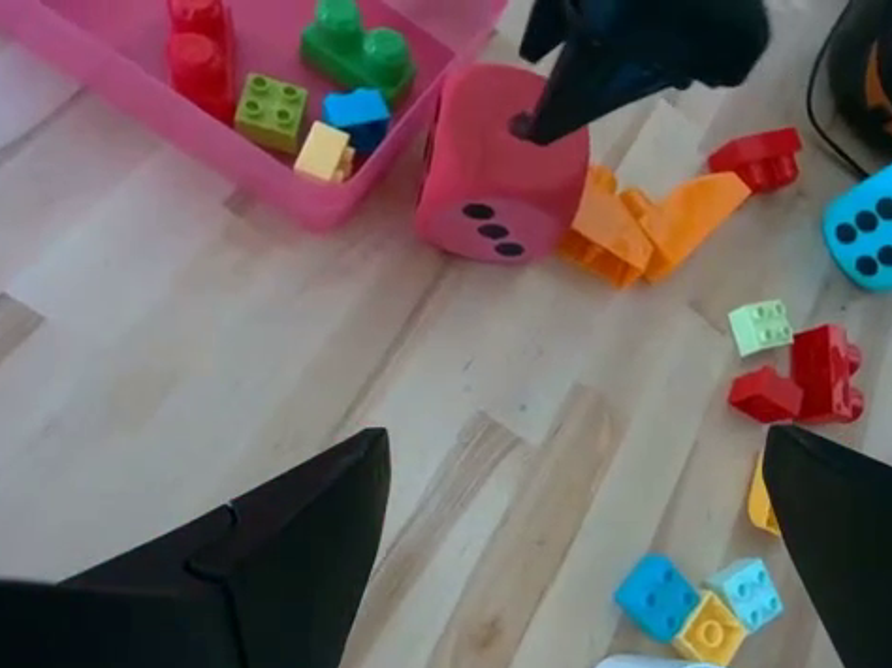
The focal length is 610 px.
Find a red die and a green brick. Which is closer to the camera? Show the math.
Red die: at (503, 189), depth ≈ 29.9 cm
Green brick: at (271, 106), depth ≈ 33.1 cm
Depths: 29.9 < 33.1
Answer: red die
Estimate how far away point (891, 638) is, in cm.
7.6
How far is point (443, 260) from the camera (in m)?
0.362
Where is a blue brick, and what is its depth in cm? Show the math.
Pixel: (657, 599)
Edges: (632, 571), (684, 622)
Size in pixels = sqrt((684 - 632)^2 + (622 - 571)^2) = 73 px
Real size ≈ 3.7 cm
Depth = focal length * real size / size in pixels = 610 * 3.7 / 73 = 30.9 cm
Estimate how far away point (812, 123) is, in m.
0.509
